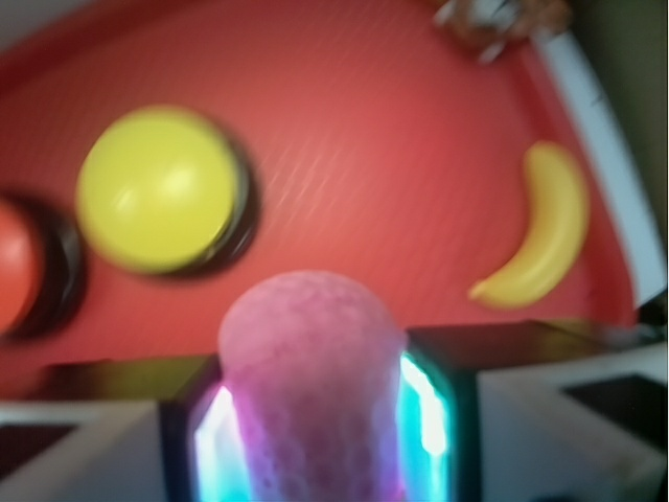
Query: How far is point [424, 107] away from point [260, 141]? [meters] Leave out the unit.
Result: 0.092
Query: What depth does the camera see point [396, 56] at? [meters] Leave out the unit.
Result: 0.188
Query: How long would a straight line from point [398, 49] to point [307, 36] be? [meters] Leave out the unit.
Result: 0.051
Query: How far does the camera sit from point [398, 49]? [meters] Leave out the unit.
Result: 0.188
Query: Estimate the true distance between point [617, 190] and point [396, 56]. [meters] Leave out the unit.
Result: 0.154
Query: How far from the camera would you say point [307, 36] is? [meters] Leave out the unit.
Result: 0.187
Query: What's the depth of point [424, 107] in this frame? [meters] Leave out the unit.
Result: 0.187
